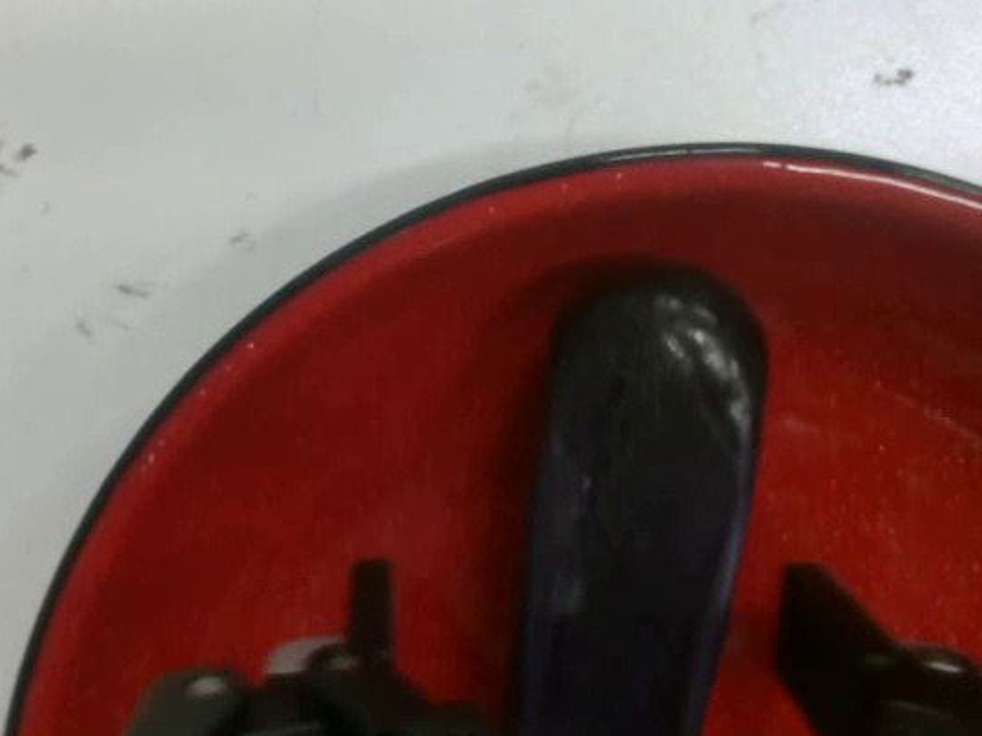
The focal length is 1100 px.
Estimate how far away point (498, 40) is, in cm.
23.7
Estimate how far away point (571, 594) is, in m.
0.18
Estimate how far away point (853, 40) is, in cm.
22.7
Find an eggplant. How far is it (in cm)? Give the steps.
Pixel: (647, 500)
Endpoints: (533, 508), (746, 534)
Span in pixels = sqrt((746 - 533)^2 + (534 - 508)^2) = 215 px
True span: about 3.5 cm
Depth = focal length * true span / span in pixels = 1100 * 3.5 / 215 = 17.9 cm
